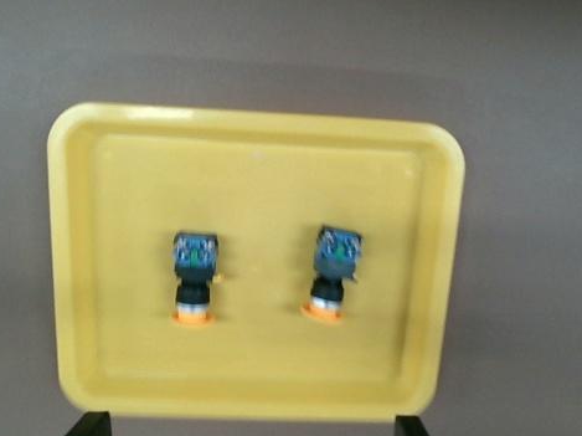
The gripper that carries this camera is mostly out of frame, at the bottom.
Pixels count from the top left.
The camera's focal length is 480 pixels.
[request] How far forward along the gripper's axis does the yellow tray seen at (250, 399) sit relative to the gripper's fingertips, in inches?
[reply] 10.4 in along the approach axis.
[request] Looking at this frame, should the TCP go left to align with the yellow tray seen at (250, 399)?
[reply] Yep
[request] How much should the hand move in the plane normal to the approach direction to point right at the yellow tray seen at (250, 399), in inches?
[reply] It's 0.9 in left and 4.2 in down.
